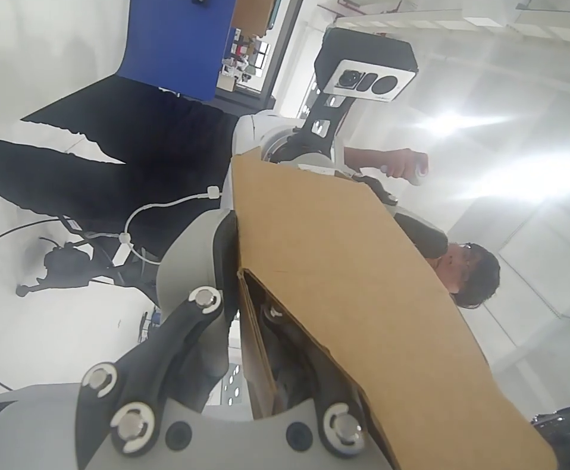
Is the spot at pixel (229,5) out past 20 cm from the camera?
yes
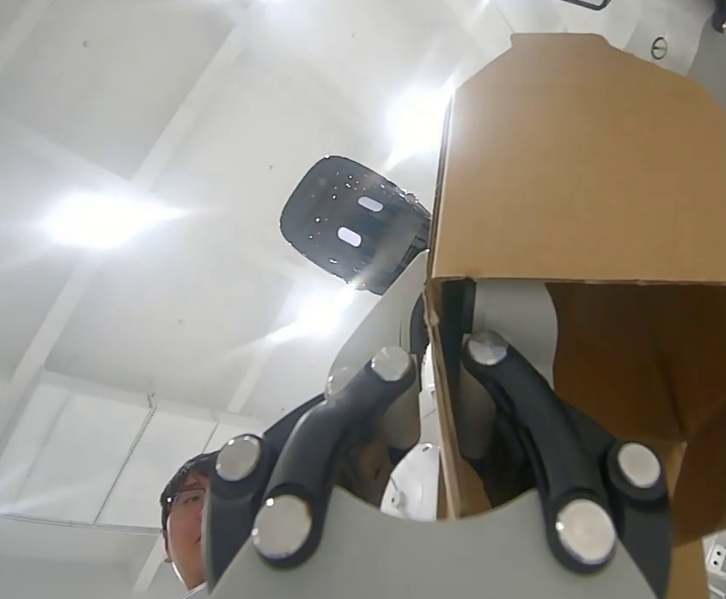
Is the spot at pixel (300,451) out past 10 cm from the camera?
no
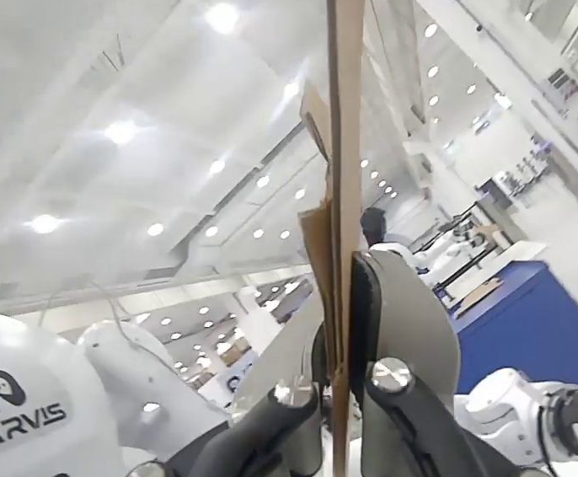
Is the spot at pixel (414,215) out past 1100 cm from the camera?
no
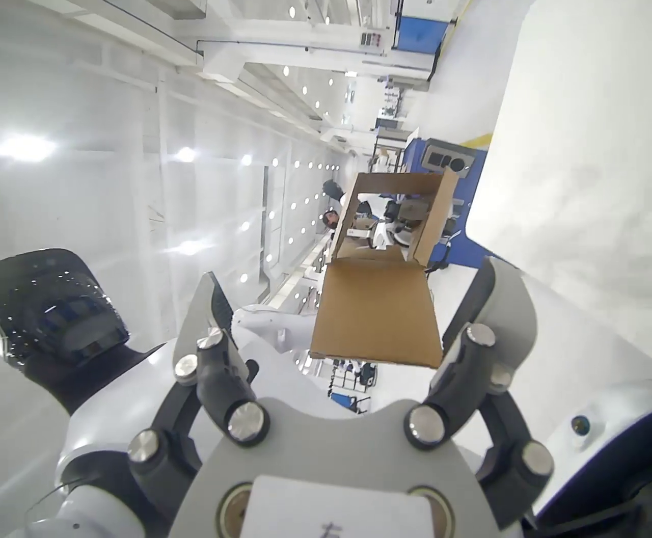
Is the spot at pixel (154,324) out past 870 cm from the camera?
no
